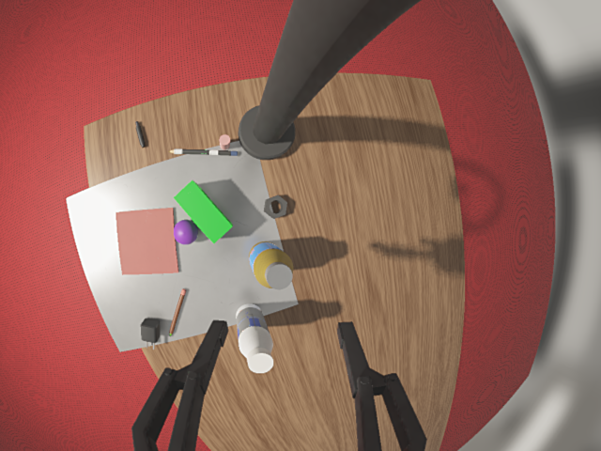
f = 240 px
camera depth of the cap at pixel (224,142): 32.8 centimetres
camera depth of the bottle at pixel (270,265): 27.6 centimetres
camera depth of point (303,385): 42.5 centimetres
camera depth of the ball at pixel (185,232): 31.4 centimetres
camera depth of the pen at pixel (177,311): 34.3 centimetres
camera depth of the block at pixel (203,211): 30.4 centimetres
